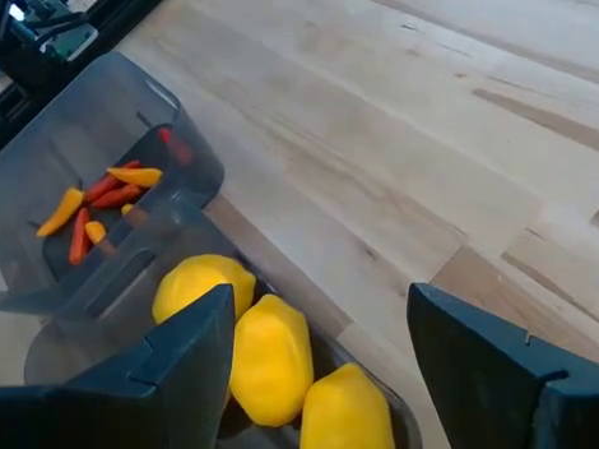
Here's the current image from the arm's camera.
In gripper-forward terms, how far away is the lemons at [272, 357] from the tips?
8.7 centimeters.
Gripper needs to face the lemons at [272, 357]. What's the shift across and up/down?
2.1 centimeters left / 8.5 centimeters down.
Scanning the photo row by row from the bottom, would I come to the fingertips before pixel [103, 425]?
No.
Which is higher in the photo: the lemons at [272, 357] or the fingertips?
The fingertips.
